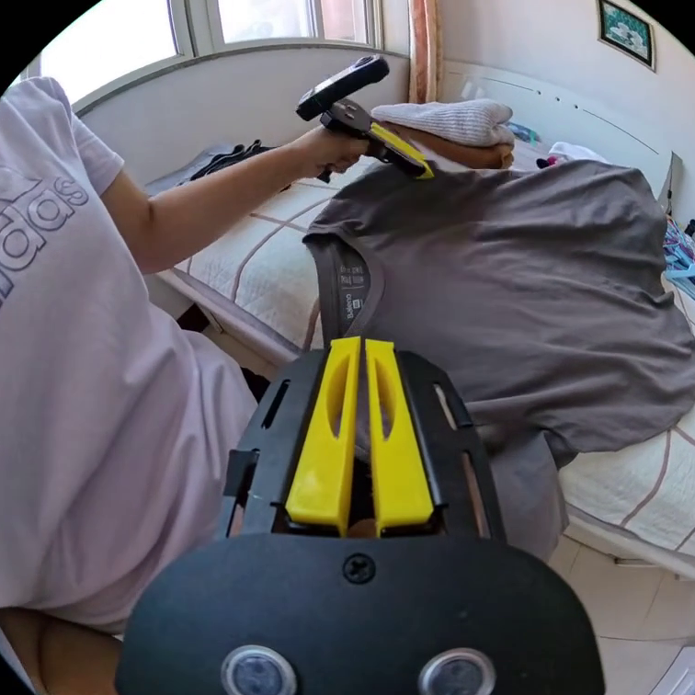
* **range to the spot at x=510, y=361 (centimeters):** 28
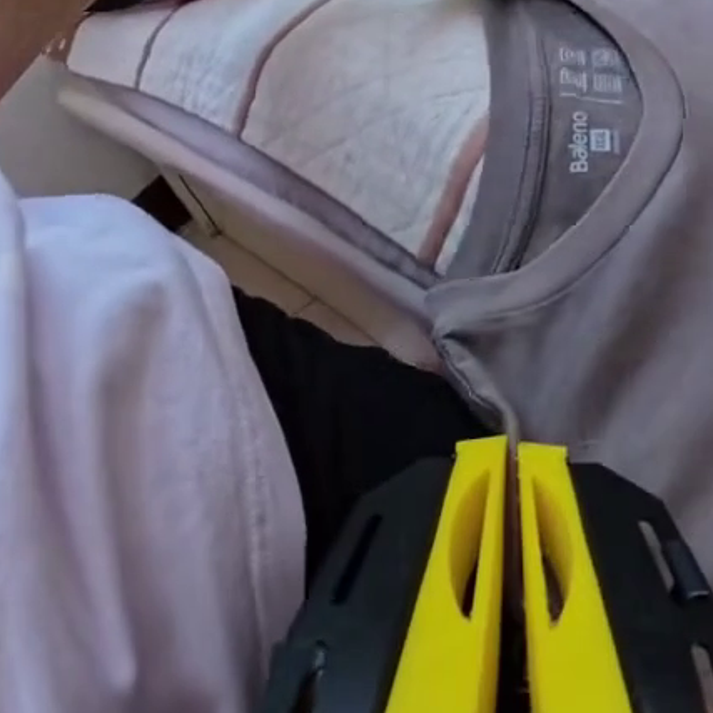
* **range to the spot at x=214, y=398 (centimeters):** 16
